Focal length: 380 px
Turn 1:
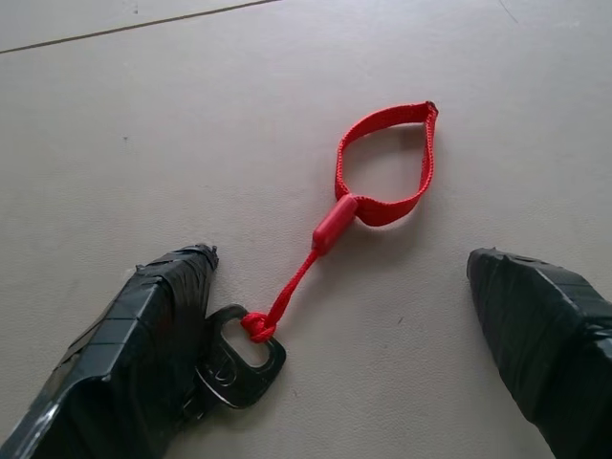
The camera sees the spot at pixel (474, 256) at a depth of 8.8 centimetres.
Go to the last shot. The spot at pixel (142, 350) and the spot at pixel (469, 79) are 14.5 centimetres apart.
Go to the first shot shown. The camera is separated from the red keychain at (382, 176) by 12.1 centimetres.
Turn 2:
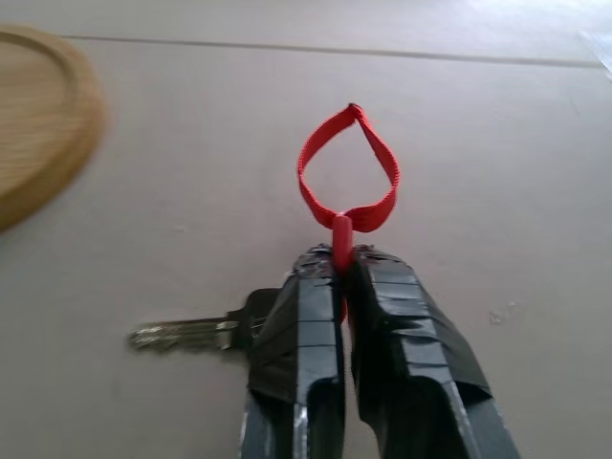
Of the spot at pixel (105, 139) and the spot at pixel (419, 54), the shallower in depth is the spot at pixel (105, 139).
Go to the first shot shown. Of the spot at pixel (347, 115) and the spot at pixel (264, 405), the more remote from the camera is the spot at pixel (347, 115).
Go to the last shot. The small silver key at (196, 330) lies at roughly 12.1 centimetres from the camera.
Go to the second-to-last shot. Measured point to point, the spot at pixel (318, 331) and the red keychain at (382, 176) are 5.4 centimetres apart.
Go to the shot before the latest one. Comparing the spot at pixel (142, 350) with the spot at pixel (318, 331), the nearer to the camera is the spot at pixel (142, 350).
